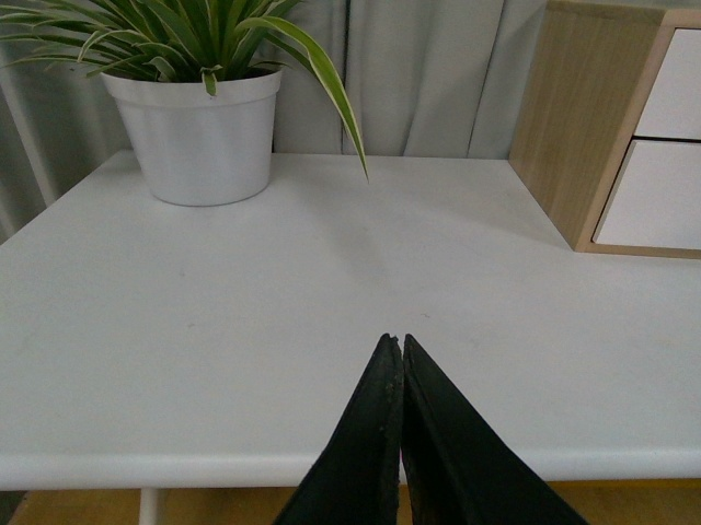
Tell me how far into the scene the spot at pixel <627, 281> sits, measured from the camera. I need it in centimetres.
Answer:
About 39.3 cm from the camera.
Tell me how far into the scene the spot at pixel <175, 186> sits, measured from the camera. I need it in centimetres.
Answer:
About 46.6 cm from the camera.
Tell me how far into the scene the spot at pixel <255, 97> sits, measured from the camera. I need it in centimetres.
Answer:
About 43.0 cm from the camera.
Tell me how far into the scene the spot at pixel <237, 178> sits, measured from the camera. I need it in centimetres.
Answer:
About 47.7 cm from the camera.
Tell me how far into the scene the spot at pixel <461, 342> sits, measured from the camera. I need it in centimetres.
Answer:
About 32.1 cm from the camera.
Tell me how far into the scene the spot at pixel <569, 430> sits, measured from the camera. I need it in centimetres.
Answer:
About 25.9 cm from the camera.
